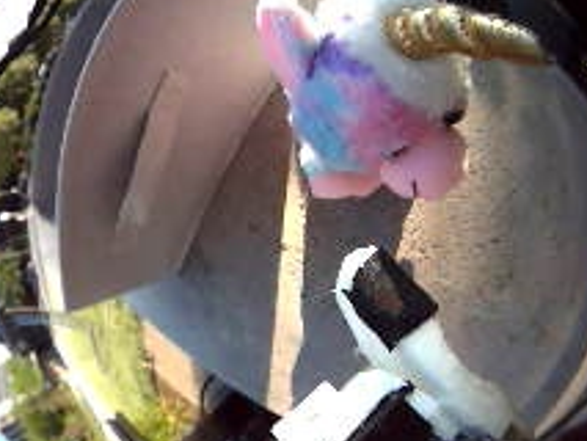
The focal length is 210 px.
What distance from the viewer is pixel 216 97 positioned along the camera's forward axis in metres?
0.147

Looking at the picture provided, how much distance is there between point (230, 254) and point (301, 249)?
8.8cm

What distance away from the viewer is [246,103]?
0.178 metres

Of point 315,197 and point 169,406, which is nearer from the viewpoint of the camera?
point 315,197

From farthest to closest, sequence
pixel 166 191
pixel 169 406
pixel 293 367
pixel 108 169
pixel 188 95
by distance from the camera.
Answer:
pixel 169 406 → pixel 293 367 → pixel 166 191 → pixel 188 95 → pixel 108 169

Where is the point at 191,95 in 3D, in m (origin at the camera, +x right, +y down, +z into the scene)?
(-0.068, -0.091, 0.127)

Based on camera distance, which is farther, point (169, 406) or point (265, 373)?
point (169, 406)

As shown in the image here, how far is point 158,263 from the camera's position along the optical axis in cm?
21.5

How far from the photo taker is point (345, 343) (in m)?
0.190

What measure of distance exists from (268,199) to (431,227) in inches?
5.77

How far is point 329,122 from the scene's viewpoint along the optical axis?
0.070 metres

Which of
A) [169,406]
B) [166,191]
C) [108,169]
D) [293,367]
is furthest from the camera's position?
[169,406]

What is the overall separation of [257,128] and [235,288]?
17.9 centimetres

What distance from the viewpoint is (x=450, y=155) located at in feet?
0.228

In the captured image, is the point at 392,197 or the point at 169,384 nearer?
the point at 392,197

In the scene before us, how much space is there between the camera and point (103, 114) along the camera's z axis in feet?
0.267

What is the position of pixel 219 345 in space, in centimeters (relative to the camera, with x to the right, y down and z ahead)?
(-10.9, 18.6, 26.5)

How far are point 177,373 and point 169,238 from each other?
5.805 ft

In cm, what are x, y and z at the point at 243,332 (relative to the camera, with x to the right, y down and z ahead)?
(-6.2, 14.3, 24.0)

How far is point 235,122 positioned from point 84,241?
0.162m

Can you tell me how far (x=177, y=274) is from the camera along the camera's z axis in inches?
10.81

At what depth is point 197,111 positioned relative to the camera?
5.52 inches

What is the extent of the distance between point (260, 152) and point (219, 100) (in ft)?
0.217
